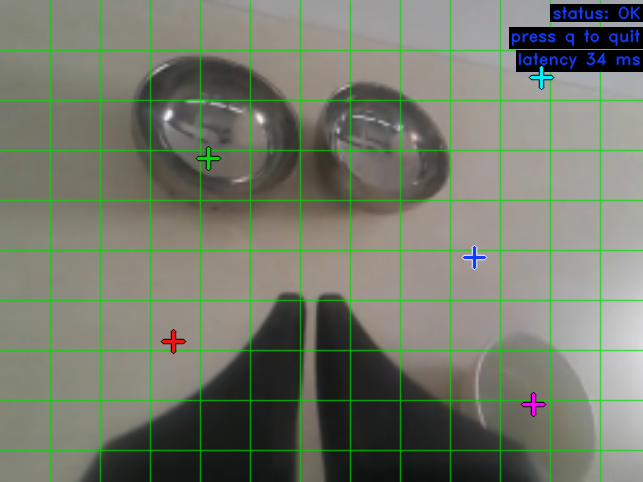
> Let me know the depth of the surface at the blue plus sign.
0.536 m
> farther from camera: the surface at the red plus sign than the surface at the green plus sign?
nope
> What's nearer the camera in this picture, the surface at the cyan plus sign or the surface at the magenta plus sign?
the surface at the magenta plus sign
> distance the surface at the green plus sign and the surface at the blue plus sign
0.299 m
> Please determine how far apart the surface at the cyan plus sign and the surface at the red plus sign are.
0.669 m
